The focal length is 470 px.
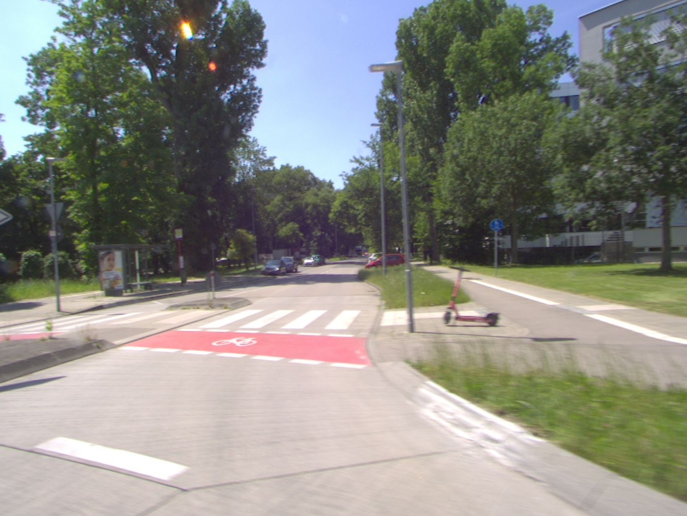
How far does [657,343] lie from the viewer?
7513 mm

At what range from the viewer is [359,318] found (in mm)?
12428

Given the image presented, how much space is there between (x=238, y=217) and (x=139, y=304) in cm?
5618

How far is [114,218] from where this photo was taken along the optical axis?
98.5ft

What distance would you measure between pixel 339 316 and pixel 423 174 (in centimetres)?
4254

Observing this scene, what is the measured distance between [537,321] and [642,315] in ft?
7.13

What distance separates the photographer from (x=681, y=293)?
13.5 metres

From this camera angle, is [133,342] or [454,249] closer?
[133,342]

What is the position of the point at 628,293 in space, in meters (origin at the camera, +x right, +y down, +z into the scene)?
(8.10, 0.99, 13.94)

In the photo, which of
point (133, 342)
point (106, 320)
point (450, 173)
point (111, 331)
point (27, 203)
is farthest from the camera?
point (27, 203)

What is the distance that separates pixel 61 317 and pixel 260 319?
755cm

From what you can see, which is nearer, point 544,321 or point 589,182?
point 544,321

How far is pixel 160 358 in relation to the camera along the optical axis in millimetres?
7366

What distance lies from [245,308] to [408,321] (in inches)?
242

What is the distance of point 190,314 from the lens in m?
13.1

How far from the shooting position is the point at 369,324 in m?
11.2

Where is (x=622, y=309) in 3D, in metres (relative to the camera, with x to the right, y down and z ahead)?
(6.34, 1.13, 11.12)

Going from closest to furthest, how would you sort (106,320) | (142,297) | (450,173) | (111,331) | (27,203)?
(111,331) → (106,320) → (142,297) → (450,173) → (27,203)

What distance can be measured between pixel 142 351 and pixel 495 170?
32.8m

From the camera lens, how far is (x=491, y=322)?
9.64m

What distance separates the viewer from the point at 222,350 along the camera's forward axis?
7.99m

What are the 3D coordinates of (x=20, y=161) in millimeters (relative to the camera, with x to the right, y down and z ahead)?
(-29992, -8664, 41980)

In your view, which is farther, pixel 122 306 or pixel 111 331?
pixel 122 306
